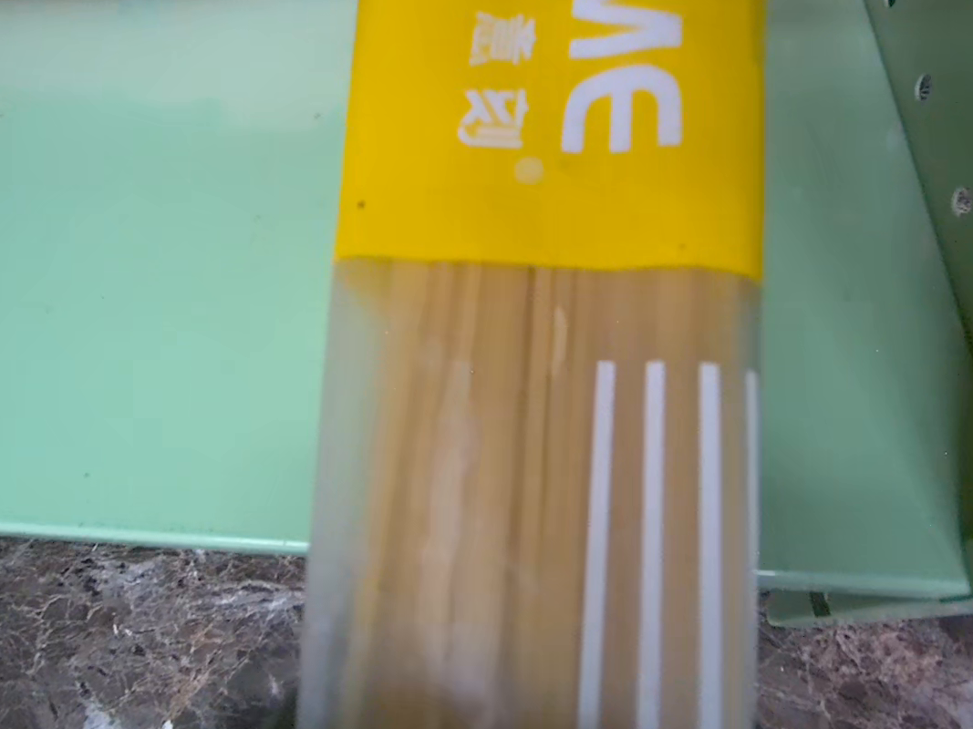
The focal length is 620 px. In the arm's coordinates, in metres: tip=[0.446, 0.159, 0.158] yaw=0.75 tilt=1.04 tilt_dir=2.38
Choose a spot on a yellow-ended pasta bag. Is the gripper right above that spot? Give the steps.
Yellow-ended pasta bag: pixel (547, 97)
Where the gripper would land: (507, 641)
Offset right in the image ≈ 0.012 m
Offset up in the image ≈ 0.054 m
Image right, in the arm's axes = (cos(yaw), sin(yaw)) = (cos(0.75), sin(0.75)) = (0.732, 0.682)
Image up, in the arm's axes = (-sin(yaw), cos(yaw)) = (-0.682, 0.732)
Move = offset right × image right + offset up × image up = 0.012 × (0.732, 0.682) + 0.054 × (-0.682, 0.732) = (-0.028, 0.048) m
Goal = tip + move = (0.446, 0.159) + (-0.028, 0.048) = (0.418, 0.207) m
Length of the move = √((-0.028)² + 0.048²) = 0.056 m
Lined up (within 0.02 m)? 0.056 ≥ 0.02, so no
